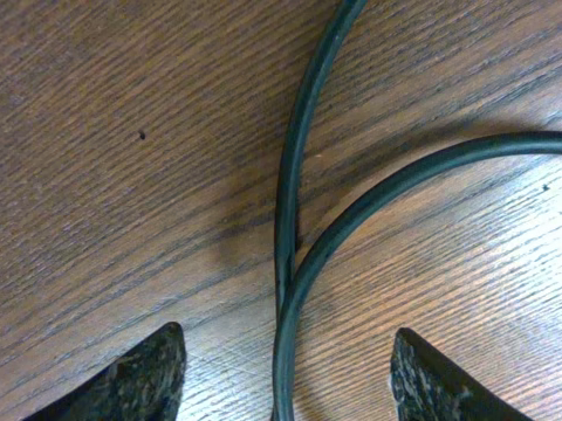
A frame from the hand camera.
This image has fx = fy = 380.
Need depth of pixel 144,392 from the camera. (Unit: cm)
6.8 cm.
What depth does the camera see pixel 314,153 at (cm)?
Estimated at 10.7 cm.
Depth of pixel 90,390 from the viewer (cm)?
Close to 6.2 cm.
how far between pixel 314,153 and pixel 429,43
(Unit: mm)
I'd say 42 mm.
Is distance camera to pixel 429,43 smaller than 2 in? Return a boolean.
False
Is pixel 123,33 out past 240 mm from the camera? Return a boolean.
False
